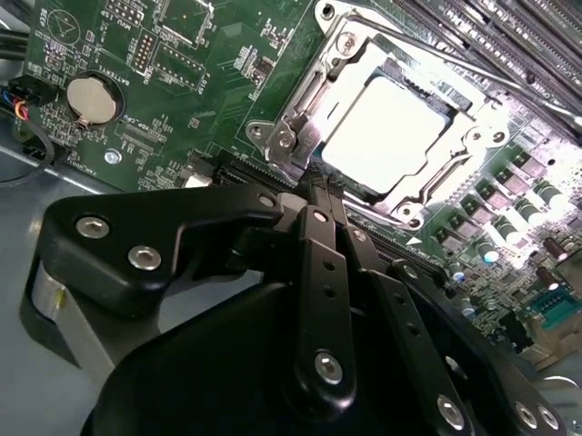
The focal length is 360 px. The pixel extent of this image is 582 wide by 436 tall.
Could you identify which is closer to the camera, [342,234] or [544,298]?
[342,234]

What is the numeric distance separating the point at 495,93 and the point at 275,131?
0.094 meters

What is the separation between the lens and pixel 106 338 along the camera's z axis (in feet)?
0.213

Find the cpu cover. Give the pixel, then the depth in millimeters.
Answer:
(314, 95), 148 millimeters

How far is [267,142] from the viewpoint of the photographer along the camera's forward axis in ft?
0.527

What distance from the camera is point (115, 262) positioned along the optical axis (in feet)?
0.221

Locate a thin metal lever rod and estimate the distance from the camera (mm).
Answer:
[456,60], 143 mm

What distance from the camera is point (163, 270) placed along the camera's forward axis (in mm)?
71

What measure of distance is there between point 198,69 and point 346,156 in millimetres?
72

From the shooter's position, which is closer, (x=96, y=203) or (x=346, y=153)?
(x=96, y=203)

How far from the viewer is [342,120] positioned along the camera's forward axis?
15.2 centimetres

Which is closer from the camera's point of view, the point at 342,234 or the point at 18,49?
the point at 342,234

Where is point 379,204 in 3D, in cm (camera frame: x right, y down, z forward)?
(4.4, -0.6, 17.6)

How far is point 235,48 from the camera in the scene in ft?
0.471

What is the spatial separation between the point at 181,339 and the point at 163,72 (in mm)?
123

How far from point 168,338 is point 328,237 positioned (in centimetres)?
5.8

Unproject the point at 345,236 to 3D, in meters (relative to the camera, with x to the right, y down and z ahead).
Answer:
(0.018, 0.007, 0.120)

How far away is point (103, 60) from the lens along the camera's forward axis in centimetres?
14.7

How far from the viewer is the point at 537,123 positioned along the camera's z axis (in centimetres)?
15.8
